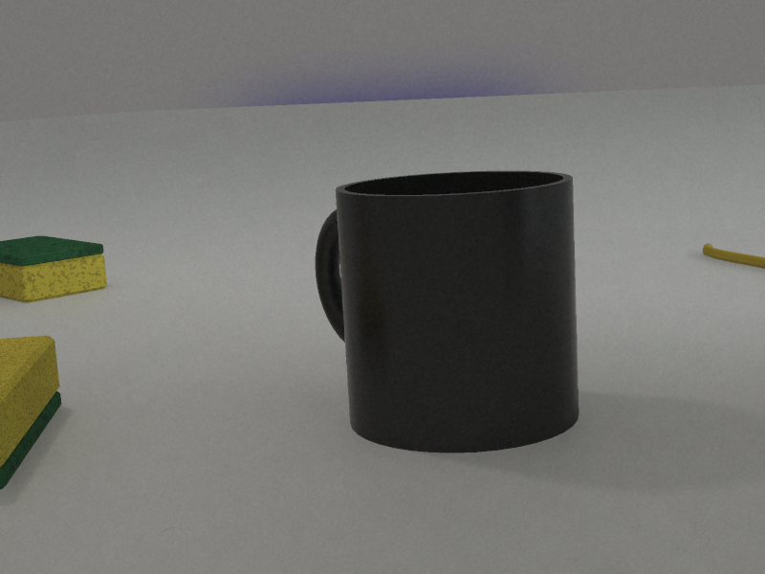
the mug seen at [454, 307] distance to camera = 0.361 metres
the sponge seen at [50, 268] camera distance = 0.685 metres
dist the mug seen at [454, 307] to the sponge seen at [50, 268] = 0.393 metres
